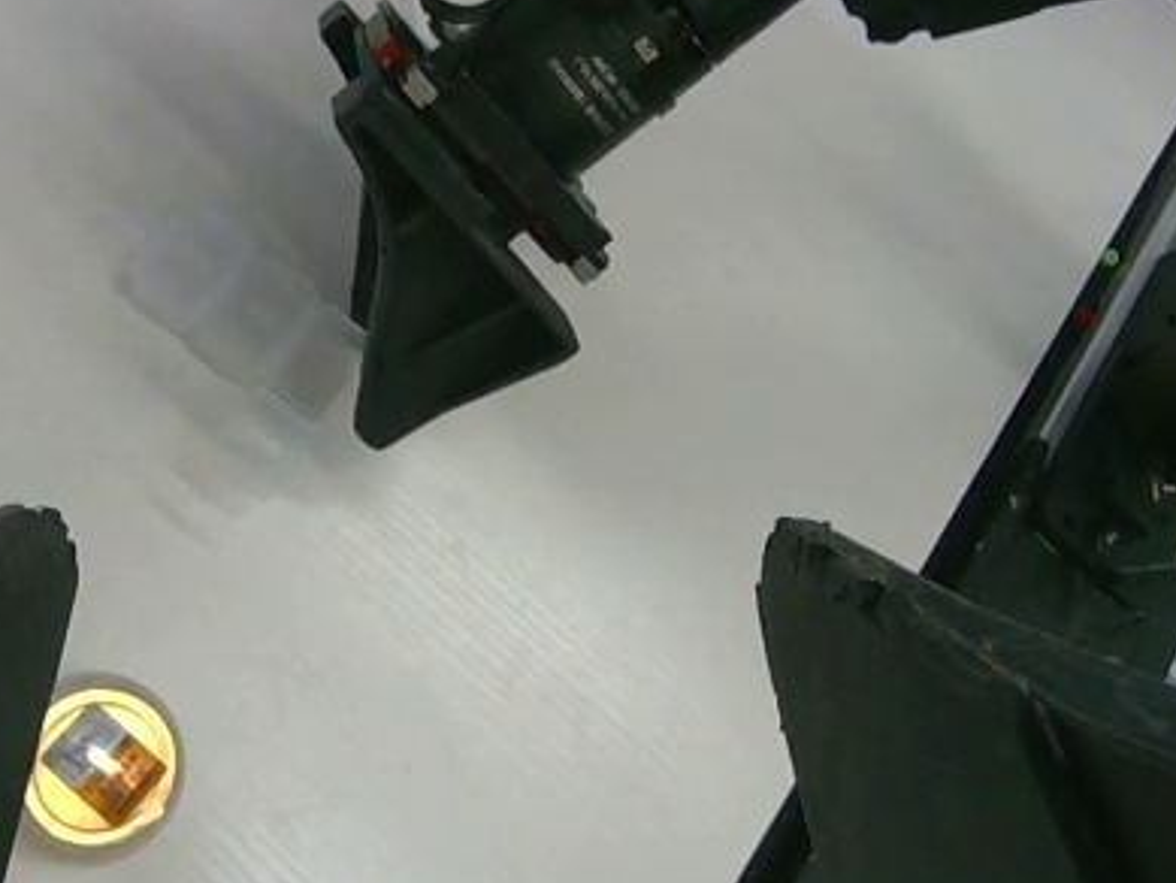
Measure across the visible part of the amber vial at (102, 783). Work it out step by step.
Real size ~ 3.7 cm
Endpoints: (87, 846), (126, 688)
Size in pixels = sqrt((126 - 87)**2 + (846 - 688)**2) = 163 px
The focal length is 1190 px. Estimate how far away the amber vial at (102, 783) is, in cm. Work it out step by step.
Distance from the camera = focal length * real size / size in pixels = 1190 * 3.7 / 163 = 27.0 cm
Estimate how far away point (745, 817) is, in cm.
43.6
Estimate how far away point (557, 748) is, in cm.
42.0
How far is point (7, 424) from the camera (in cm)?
39.2
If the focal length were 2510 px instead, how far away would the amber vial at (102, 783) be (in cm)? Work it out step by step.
Distance from the camera = focal length * real size / size in pixels = 2510 * 3.7 / 163 = 57.0 cm
